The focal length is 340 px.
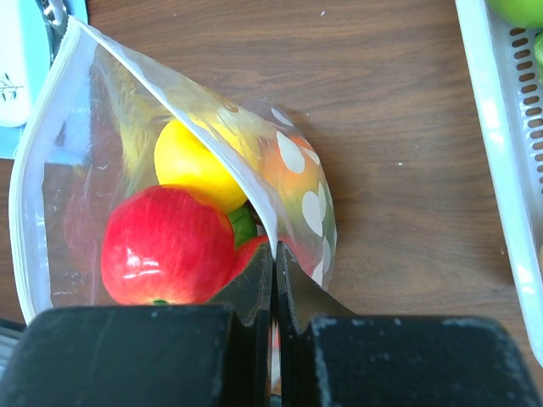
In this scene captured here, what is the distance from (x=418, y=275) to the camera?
328mm

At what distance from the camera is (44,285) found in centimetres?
17.1

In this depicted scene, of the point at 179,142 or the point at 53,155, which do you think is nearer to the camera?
the point at 53,155

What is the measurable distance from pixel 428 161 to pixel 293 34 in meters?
0.19

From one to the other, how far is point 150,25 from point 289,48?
186 mm

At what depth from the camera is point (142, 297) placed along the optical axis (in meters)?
0.18

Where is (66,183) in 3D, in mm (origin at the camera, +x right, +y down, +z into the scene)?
(-111, -13, 174)

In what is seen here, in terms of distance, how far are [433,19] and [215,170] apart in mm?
239

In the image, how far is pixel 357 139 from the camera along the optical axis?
13.00 inches

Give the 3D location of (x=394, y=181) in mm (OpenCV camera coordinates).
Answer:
(112, -27, 323)

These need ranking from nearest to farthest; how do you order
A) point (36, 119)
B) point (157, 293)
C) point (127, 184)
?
point (36, 119), point (157, 293), point (127, 184)

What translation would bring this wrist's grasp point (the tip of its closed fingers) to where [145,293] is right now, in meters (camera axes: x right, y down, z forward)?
(-0.072, 0.029, 0.034)

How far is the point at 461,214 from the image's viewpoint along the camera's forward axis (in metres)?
0.30

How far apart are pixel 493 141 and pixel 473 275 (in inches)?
6.33

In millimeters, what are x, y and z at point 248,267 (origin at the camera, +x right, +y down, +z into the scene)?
(-10, 19, 109)

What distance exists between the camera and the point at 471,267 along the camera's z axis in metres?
0.31

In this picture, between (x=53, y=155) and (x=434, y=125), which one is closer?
(x=53, y=155)

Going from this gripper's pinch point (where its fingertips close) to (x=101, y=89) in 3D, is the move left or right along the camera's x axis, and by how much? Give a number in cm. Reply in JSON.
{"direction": "left", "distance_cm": 7.8}

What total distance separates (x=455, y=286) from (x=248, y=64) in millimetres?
310

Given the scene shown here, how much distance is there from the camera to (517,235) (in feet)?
0.66

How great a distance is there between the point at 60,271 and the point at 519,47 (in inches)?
14.24

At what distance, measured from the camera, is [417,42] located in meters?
0.30

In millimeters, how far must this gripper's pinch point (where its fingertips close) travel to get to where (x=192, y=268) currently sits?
61

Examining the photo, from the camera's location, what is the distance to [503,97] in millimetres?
195

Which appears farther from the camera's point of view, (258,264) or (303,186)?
(303,186)

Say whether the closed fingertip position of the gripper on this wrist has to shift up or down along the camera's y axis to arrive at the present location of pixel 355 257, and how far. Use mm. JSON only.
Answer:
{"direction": "down", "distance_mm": 33}

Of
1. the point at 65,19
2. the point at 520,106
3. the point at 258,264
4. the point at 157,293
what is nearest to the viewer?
the point at 258,264
